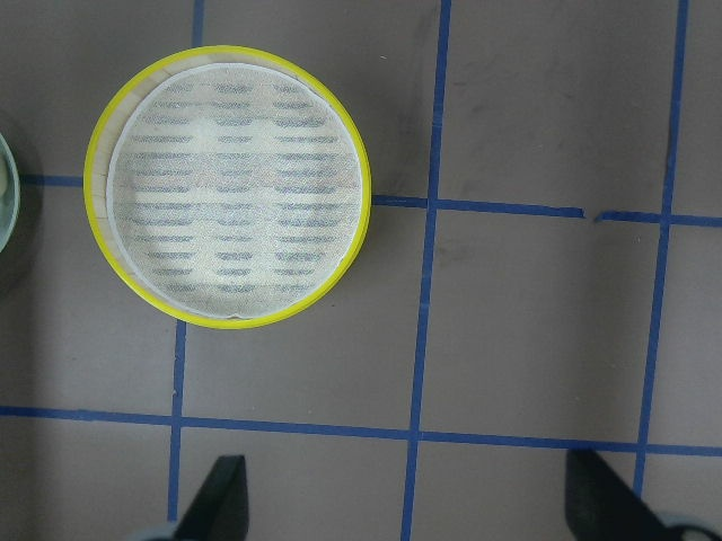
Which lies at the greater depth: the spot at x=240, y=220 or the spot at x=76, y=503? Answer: Probably the spot at x=76, y=503.
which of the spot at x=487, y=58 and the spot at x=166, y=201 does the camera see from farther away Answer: Probably the spot at x=487, y=58.
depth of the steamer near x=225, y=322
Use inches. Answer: The camera is 16.8 inches from the steamer near x=225, y=322.
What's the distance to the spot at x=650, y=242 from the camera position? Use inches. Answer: Somewhere near 20.9 inches.
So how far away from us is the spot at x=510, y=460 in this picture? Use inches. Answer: Depth: 21.4 inches.
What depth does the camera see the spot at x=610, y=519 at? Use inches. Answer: 4.7 inches.
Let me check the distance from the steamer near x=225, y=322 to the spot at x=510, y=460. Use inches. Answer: Roughly 13.0 inches.
